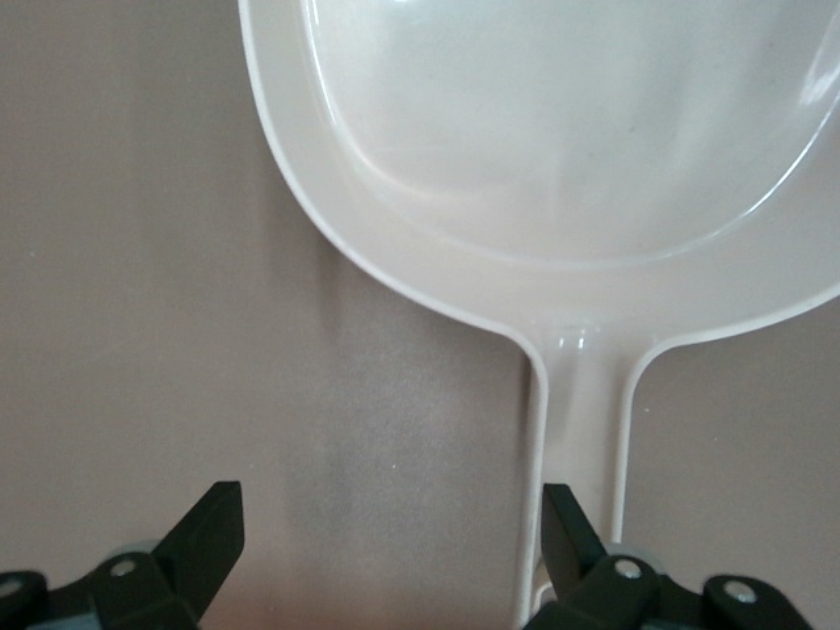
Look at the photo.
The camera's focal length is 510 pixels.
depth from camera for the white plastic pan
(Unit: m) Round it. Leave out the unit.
0.20
